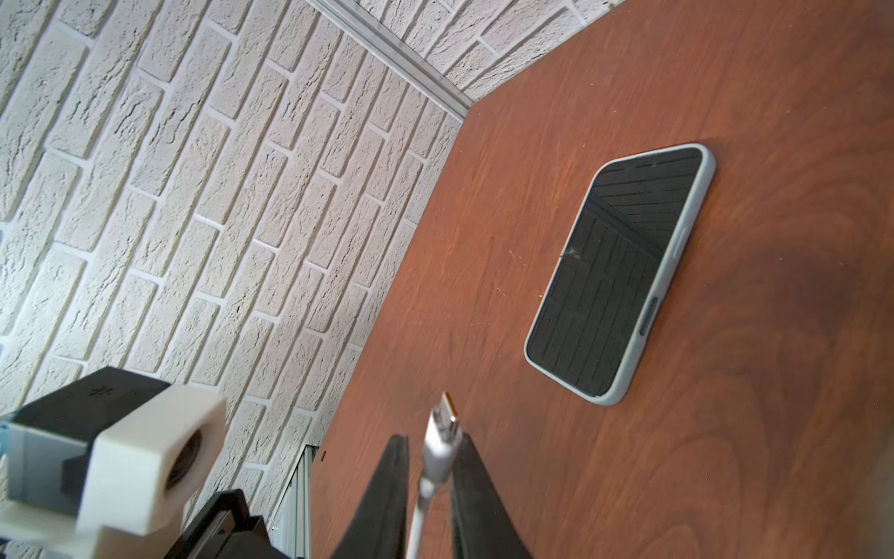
[request] Length of the phone (longest side)? Reply in plain English.
[reply] Measured end to end, the phone is approximately 0.154 m.
[request] What's the range from the camera to the phone? Reply in plain English.
[reply] In this image, the depth of the phone is roughly 0.193 m.
